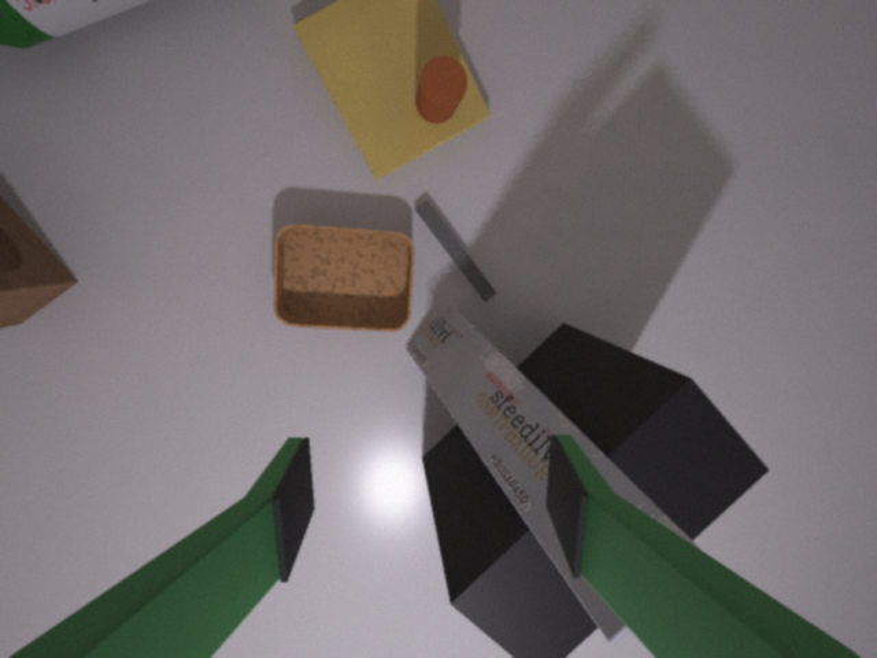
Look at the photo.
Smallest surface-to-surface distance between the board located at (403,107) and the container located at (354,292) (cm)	3.0 centimeters
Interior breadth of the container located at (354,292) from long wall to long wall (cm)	5.5 centimeters
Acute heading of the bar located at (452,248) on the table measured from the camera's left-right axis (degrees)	52°
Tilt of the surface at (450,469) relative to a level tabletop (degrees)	90°
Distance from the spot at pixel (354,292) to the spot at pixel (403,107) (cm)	11.2 centimeters
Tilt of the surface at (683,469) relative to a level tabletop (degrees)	0°
